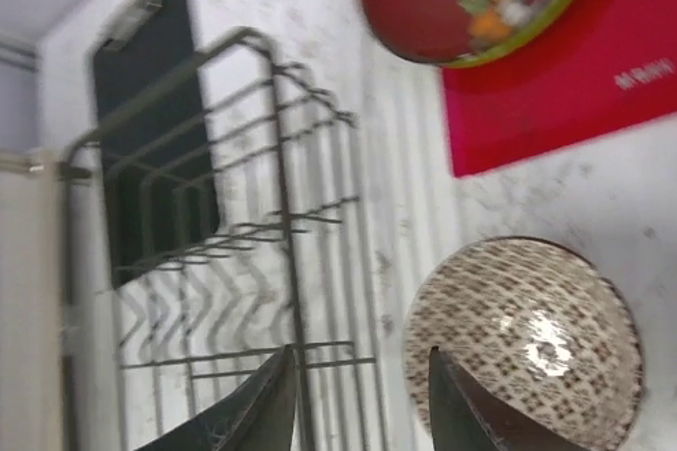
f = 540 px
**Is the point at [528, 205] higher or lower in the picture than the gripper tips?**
higher

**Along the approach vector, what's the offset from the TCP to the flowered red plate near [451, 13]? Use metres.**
0.262

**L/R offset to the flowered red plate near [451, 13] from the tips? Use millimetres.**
55 right

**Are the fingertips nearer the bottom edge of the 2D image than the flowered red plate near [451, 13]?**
yes

